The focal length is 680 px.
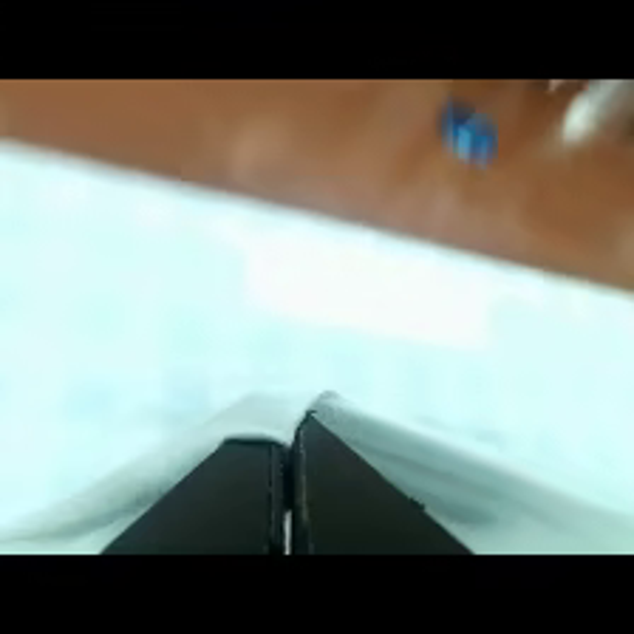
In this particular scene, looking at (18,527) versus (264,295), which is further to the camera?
(264,295)

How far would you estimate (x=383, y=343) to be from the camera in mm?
660

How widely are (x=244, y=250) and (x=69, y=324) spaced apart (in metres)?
0.185

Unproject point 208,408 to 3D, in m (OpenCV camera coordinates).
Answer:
(-0.070, 0.065, 0.547)

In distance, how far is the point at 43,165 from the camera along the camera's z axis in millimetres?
589

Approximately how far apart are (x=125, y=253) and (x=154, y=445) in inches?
7.08

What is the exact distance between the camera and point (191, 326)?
57.9 cm

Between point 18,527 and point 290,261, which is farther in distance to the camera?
point 290,261

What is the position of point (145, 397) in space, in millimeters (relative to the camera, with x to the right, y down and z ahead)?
(-118, 55, 535)

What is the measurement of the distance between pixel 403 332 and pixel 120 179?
307mm

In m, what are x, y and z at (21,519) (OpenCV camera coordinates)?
(-0.180, 0.126, 0.447)

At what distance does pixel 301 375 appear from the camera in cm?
59.9

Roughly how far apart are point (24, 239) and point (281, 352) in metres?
0.234

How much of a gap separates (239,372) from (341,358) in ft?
0.337

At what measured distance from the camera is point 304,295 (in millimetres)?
649

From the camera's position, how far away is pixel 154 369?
55.0 centimetres

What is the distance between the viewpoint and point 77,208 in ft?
1.936

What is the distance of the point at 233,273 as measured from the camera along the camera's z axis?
0.628 metres

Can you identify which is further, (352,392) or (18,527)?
(352,392)

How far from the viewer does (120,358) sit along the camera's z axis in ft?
1.770

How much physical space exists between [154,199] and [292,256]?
5.58 inches
